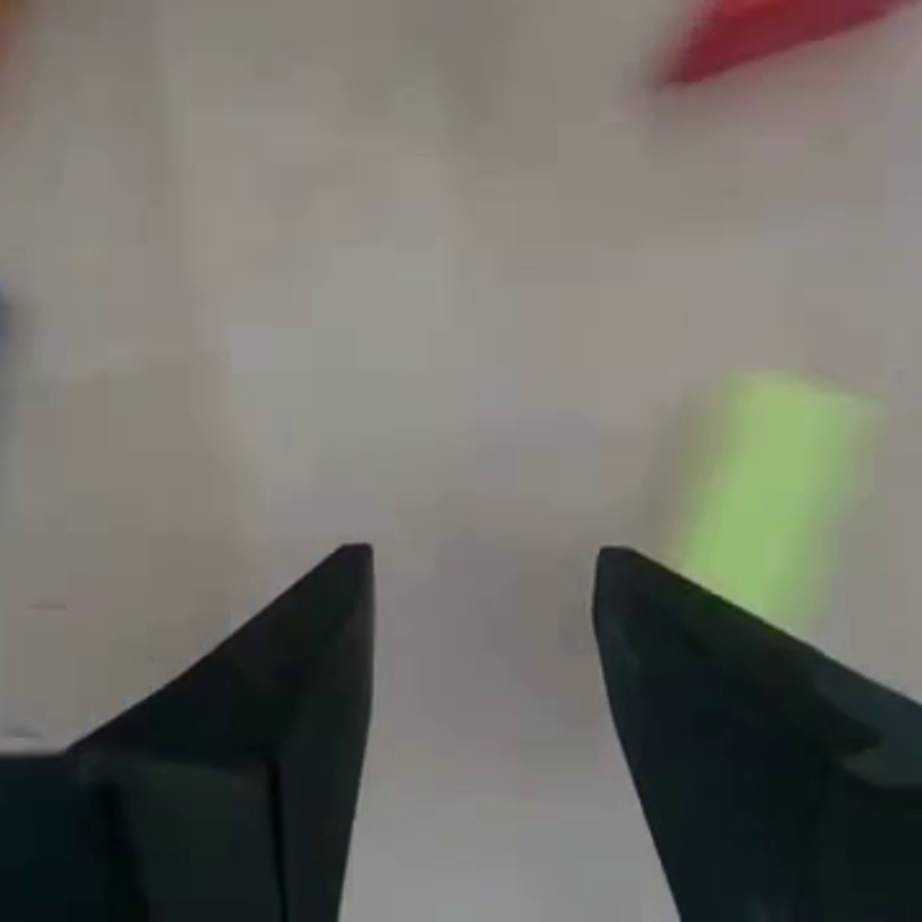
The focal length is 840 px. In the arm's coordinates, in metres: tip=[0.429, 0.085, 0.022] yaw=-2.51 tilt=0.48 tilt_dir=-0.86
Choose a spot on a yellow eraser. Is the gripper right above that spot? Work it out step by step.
Yellow eraser: pixel (767, 487)
Where the gripper would land: (463, 588)
Error right in the picture: about 0.048 m
Error up in the picture: about 0.016 m
Picture right, in the arm's axes = (cos(yaw), sin(yaw)) = (cos(-2.51), sin(-2.51)) = (-0.807, -0.590)
Picture up, in the arm's axes = (-sin(yaw), cos(yaw)) = (0.590, -0.807)
Move = error right * picture right + error up * picture up = 0.048 * (-0.807, -0.590) + 0.016 * (0.590, -0.807) = (-0.029, -0.041) m
Goal = tip + move = (0.429, 0.085) + (-0.029, -0.041) = (0.400, 0.044) m
Distance to move = sqrt((-0.029)^2 + (-0.041)^2) = 0.050 m
Lined up (within 0.02 m)? 0.050 >= 0.02, so no
